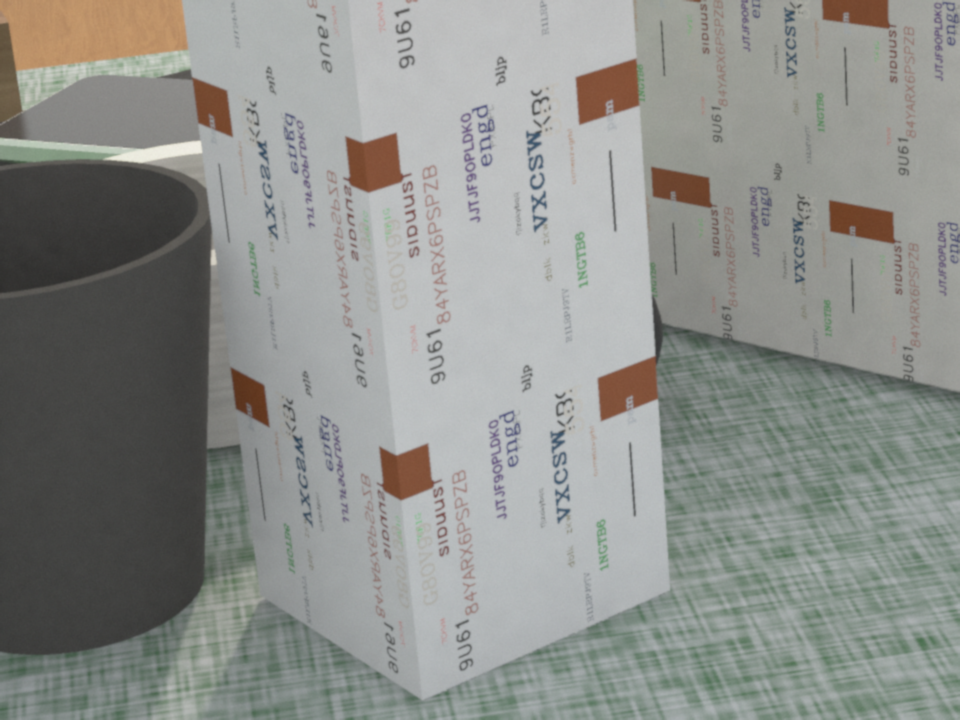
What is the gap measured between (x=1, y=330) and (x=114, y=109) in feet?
1.221

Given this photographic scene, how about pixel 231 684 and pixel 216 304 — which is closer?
pixel 231 684

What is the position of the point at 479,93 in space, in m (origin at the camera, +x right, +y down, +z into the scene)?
(0.000, -0.051, 0.517)

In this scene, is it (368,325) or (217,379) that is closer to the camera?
(368,325)

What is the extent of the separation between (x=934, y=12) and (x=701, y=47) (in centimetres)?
6.9

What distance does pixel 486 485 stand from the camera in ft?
1.791

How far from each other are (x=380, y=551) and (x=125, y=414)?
0.203 ft

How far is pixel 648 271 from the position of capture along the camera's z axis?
556 mm

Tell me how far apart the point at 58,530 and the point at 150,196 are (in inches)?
3.25

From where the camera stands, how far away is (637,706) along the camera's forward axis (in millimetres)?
544

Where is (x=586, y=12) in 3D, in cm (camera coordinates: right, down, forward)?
(2.1, -6.8, 52.7)

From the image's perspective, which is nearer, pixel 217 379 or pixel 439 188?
pixel 439 188

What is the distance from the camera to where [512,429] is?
546 millimetres

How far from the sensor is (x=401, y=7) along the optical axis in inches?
19.71

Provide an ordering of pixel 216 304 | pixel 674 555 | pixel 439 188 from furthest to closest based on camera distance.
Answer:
pixel 216 304, pixel 674 555, pixel 439 188

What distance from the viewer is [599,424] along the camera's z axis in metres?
0.560

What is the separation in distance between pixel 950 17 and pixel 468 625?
188mm

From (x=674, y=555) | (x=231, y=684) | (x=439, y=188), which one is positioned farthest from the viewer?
(x=674, y=555)

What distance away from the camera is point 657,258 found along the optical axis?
0.709 metres

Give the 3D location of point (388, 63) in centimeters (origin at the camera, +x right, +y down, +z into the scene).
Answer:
(-1.7, -5.5, 50.2)

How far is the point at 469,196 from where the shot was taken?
1.714 feet

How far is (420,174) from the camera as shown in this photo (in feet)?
1.686

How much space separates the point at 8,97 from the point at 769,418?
36.7 centimetres
